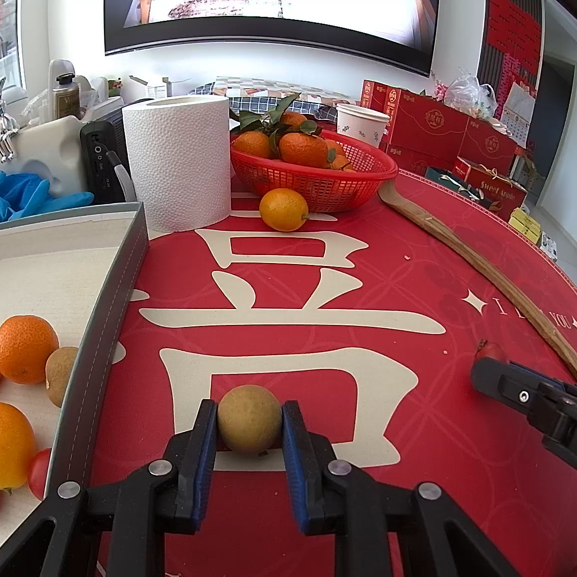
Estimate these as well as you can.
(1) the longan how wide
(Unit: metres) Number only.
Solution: 0.023
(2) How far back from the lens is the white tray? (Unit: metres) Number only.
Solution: 0.185
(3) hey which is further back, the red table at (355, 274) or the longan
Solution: red table
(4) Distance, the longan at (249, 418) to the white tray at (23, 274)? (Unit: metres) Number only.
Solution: 0.207
